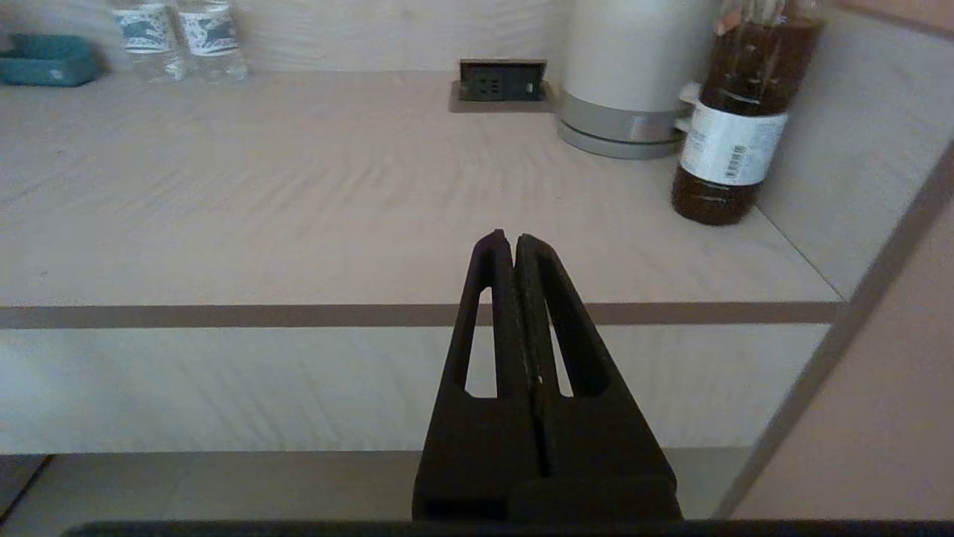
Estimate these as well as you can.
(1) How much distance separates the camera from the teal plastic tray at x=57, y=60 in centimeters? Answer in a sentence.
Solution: The camera sees the teal plastic tray at x=57, y=60 at a depth of 62.6 centimeters.
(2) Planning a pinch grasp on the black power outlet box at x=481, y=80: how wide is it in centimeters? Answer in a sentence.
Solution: For the black power outlet box at x=481, y=80, the width is 5.2 centimeters.
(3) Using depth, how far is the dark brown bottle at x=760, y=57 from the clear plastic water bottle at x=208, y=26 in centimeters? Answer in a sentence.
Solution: A string stretched from the dark brown bottle at x=760, y=57 to the clear plastic water bottle at x=208, y=26 would measure 63.8 centimeters.
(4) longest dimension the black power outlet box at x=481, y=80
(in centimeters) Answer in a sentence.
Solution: The physical length of the black power outlet box at x=481, y=80 comes to roughly 10.3 centimeters.
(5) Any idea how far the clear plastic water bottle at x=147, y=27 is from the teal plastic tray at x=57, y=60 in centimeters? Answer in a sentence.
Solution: The teal plastic tray at x=57, y=60 lies at a distance from the clear plastic water bottle at x=147, y=27 of about 12.7 centimeters.
